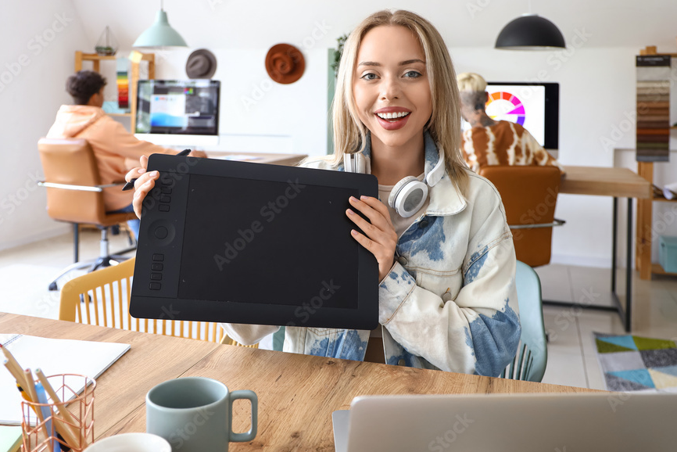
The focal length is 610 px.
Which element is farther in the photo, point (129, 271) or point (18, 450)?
point (129, 271)

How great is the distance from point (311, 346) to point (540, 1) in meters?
3.81

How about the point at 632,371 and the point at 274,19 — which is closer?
the point at 632,371

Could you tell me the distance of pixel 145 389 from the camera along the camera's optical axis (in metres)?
0.88

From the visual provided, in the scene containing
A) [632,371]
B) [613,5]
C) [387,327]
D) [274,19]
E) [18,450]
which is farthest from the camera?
[274,19]

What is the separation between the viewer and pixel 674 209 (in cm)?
429

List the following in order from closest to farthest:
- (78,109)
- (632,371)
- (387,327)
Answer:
(387,327)
(632,371)
(78,109)

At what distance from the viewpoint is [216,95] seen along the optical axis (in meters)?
4.32

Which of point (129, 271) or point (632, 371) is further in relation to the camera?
point (632, 371)

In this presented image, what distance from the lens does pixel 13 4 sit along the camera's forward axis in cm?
444

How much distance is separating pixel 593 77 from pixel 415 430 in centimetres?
434

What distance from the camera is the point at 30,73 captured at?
468 cm

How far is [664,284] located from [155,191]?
3.94 metres

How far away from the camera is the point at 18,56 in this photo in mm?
4543

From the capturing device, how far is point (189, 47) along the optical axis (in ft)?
16.5

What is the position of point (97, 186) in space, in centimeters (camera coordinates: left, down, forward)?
(132, -22, 329)

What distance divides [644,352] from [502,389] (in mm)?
2323

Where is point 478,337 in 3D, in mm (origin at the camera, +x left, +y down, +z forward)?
(-244, 195, 1066)

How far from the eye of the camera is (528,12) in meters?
4.29

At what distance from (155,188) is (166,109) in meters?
3.78

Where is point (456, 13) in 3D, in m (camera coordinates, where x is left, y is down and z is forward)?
(-0.86, -1.56, 4.45)

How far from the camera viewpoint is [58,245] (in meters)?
4.77

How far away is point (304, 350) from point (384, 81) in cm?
54
